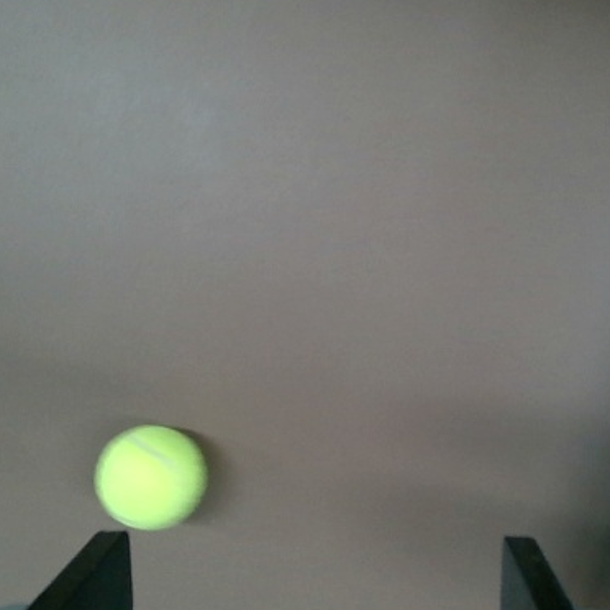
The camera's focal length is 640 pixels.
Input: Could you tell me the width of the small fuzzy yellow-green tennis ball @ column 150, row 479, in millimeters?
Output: 73 mm.
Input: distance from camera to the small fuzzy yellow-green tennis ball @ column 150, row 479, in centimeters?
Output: 41.9 cm.
